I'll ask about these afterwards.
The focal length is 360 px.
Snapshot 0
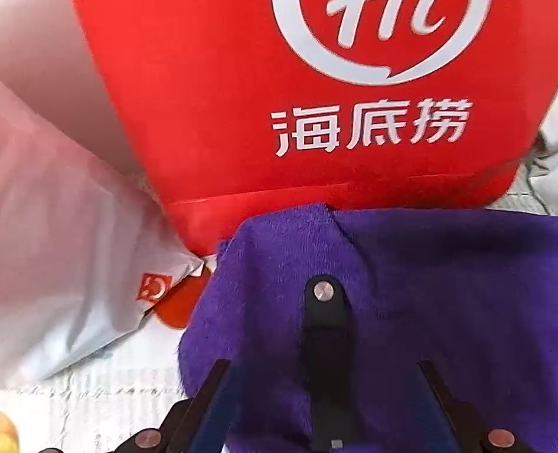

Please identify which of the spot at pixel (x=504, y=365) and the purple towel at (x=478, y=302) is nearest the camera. The spot at pixel (x=504, y=365)
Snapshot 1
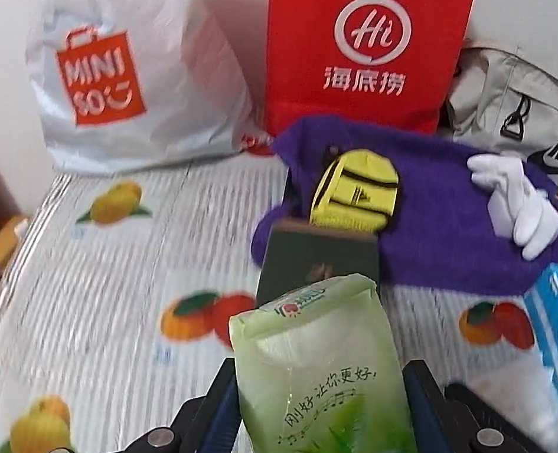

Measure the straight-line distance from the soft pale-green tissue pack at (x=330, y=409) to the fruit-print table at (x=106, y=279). 26.8 centimeters
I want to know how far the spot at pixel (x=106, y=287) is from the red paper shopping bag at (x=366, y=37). 36.5 centimeters
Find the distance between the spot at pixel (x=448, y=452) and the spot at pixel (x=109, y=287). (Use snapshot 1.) 29.5 centimeters
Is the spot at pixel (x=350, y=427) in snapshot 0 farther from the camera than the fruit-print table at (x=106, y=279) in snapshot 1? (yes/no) No
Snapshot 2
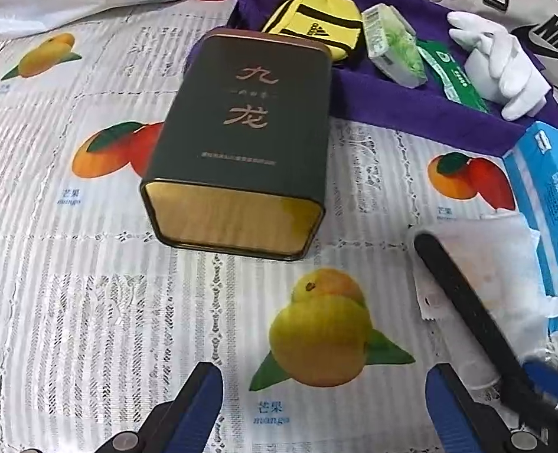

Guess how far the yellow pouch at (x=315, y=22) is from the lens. 28.6 centimeters
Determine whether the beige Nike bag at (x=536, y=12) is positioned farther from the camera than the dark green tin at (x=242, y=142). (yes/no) Yes
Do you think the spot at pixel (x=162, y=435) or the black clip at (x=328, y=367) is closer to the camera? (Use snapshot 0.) The spot at pixel (x=162, y=435)
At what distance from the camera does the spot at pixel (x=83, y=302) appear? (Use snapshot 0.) 16.4 centimeters
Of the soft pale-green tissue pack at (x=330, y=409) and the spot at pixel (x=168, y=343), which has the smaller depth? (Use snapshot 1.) The soft pale-green tissue pack at (x=330, y=409)
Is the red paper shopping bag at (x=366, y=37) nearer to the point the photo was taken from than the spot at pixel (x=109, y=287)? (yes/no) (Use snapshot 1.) No
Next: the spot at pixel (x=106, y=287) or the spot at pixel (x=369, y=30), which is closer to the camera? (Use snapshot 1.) The spot at pixel (x=106, y=287)
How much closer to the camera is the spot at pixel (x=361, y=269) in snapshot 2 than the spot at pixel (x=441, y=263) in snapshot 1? 7.8 centimeters
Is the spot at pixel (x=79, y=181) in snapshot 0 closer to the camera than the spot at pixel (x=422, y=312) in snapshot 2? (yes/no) Yes
